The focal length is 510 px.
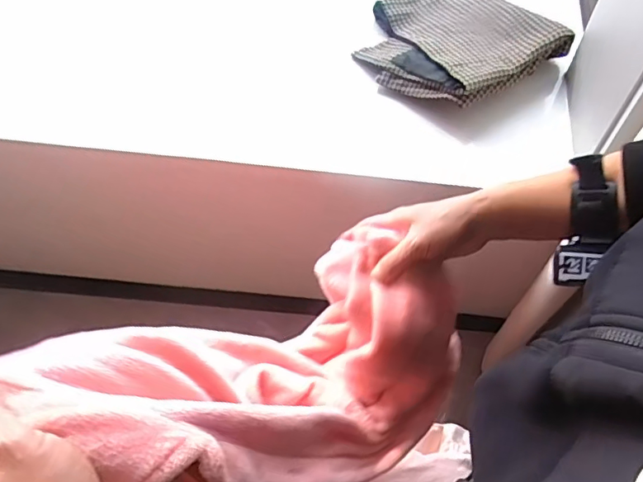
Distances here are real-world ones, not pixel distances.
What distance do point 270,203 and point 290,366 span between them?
475mm

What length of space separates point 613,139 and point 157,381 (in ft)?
1.990

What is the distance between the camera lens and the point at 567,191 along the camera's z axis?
15.42 inches

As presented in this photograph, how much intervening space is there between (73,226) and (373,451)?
89.2cm

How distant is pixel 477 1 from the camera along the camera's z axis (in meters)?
1.019

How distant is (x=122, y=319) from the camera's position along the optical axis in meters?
1.472

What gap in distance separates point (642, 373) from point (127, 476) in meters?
0.271

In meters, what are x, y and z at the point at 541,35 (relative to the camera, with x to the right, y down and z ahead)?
(0.400, -0.375, 0.897)

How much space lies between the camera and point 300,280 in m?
1.278

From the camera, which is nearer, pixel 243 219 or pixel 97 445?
pixel 97 445

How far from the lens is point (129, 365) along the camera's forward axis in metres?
0.392

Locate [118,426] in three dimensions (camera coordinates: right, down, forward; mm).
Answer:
(-111, 105, 311)

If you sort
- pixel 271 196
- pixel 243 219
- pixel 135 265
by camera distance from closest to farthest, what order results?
pixel 271 196
pixel 243 219
pixel 135 265

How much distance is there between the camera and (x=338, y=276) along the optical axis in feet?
1.651

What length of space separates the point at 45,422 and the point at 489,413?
255 mm

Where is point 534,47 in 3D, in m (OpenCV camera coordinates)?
(0.380, -0.346, 0.879)

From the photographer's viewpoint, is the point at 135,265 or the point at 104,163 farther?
the point at 135,265

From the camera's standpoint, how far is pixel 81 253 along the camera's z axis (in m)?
1.292

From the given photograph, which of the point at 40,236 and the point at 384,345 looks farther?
the point at 40,236

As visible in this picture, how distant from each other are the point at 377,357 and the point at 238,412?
0.415ft

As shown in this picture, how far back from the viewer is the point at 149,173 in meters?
0.906

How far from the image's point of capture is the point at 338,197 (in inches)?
35.52

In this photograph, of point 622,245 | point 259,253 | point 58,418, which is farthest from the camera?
point 259,253
